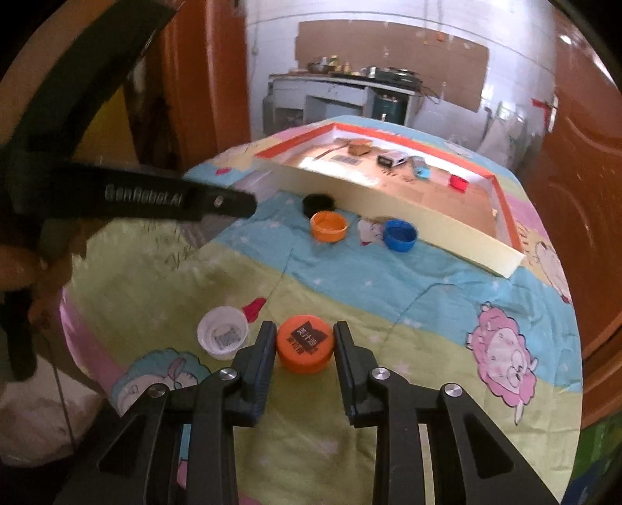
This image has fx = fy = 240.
How far back from the lens is point x=441, y=175? -> Looks like 30.8 cm.
Between point x=367, y=465 and point x=441, y=175, how far is it? -> I get 36.9 cm.
Checking: how far is point x=367, y=465 from my camera right now? -> The camera is 8.5 cm from point x=367, y=465.
Guess how far point x=488, y=410 is from the lens. -> Point x=488, y=410 sits about 9.6 cm away.
depth of point x=376, y=314 relative to point x=323, y=447, how much more -> Roughly 5.6 cm.
How do point x=360, y=147 and point x=401, y=71 compare, which is closer to the camera? -> Point x=360, y=147 sits closer.
